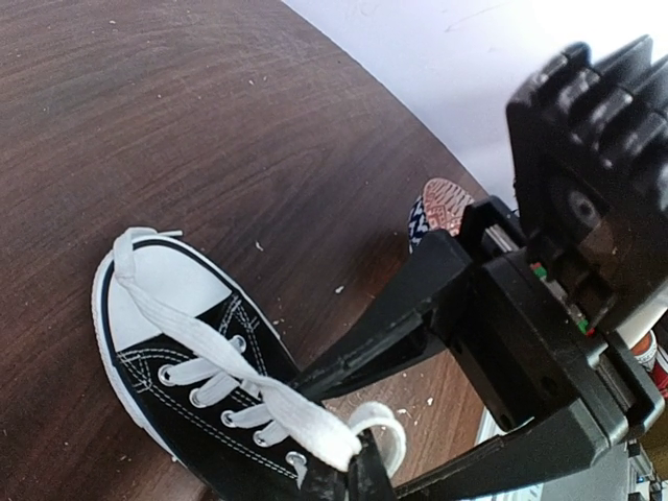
[INFO] estimated depth of the spot at pixel x=373, y=289: 11.2 inches.
[INFO] closer: the spot at pixel x=235, y=157 or the spot at pixel x=80, y=474: The spot at pixel x=80, y=474.
[INFO] camera range to the spot at pixel x=352, y=203: 12.7 inches.
[INFO] camera proximity the spot at pixel x=282, y=359 vs the spot at pixel x=445, y=285: The spot at pixel x=445, y=285.
[INFO] depth to the spot at pixel x=436, y=272: 4.3 inches.
